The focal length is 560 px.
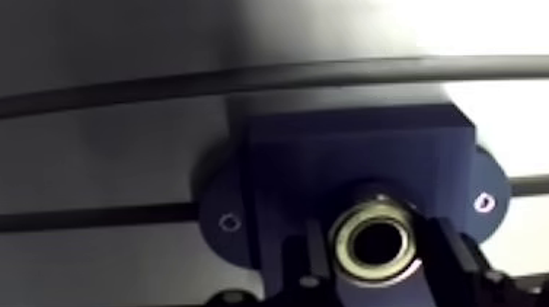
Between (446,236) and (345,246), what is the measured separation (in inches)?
1.36

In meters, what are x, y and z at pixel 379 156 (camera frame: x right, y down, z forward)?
(0.034, 0.001, 0.179)

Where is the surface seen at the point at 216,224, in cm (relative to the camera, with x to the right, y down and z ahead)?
(-2.1, 2.6, 20.3)

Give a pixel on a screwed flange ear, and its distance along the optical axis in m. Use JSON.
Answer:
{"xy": [484, 195], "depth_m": 0.201}

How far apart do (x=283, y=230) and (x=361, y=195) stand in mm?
30

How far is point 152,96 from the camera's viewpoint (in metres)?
0.197

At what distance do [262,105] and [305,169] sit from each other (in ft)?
0.099

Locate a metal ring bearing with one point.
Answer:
[376,242]

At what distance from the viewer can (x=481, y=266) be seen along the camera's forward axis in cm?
14.1

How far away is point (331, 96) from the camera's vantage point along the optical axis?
19.6 centimetres

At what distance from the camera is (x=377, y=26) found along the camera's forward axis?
0.609 feet

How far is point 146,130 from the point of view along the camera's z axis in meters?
0.200

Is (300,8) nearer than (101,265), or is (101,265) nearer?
(300,8)

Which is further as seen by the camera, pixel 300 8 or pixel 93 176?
pixel 93 176

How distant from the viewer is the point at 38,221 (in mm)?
220

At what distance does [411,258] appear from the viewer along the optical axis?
17.9 cm

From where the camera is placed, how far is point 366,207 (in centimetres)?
17.6

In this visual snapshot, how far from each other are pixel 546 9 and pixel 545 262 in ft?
0.368

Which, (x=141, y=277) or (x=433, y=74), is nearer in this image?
(x=433, y=74)

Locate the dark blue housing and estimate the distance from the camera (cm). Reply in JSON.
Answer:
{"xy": [350, 147], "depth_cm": 17.8}
